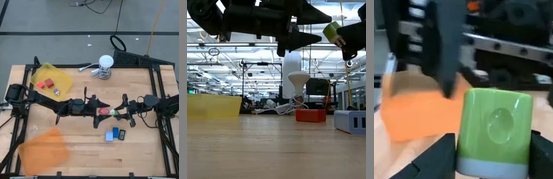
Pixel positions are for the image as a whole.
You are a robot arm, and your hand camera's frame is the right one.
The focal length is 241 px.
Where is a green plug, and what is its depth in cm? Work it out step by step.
Location: (494, 134)
Edge pixels: (459, 132), (530, 137)
Size in pixels = √((530 − 459)² + (137 − 132)²) = 71 px
Physical size ≈ 2.9 cm
Distance from the camera = focal length × physical size ÷ size in pixels = 241 × 2.9 ÷ 71 = 9.8 cm
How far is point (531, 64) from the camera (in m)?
0.194
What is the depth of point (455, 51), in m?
0.142
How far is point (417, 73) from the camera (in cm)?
64.1
